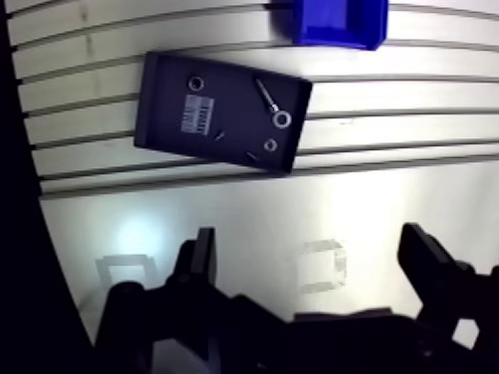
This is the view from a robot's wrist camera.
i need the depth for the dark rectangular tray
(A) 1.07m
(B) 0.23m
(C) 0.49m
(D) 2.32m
(C) 0.49m
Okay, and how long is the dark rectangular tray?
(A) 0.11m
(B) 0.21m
(B) 0.21m
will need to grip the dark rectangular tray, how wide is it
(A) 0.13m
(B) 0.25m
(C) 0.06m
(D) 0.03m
(A) 0.13m
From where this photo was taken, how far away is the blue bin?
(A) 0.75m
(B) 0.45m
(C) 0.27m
(B) 0.45m
